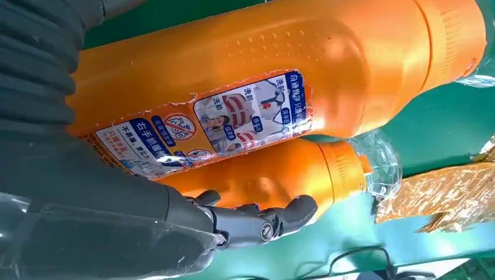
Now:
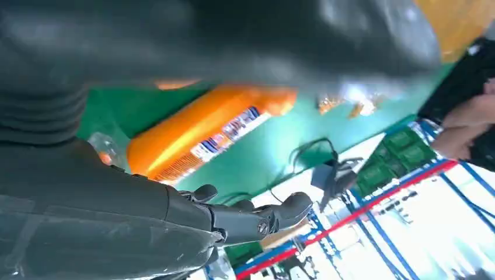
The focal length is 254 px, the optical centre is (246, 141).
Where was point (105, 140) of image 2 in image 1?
hidden
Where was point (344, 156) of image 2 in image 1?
[405, 269]
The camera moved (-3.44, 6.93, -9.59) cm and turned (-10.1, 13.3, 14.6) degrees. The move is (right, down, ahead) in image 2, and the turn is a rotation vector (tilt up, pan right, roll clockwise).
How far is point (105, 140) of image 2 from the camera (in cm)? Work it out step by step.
In image 1: hidden, so can't triangulate
Depth by eye ≈ 32.5 cm
